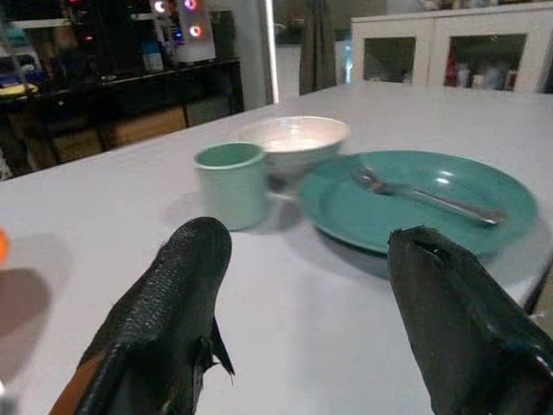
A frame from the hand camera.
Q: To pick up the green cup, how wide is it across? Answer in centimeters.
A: 7.1
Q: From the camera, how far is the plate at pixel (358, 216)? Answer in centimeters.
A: 38.1
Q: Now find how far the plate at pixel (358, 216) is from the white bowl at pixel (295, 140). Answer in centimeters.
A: 20.7
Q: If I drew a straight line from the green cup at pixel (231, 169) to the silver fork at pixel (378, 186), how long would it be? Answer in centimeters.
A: 18.3
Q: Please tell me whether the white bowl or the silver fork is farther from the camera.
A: white bowl
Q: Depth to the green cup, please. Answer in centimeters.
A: 34.8
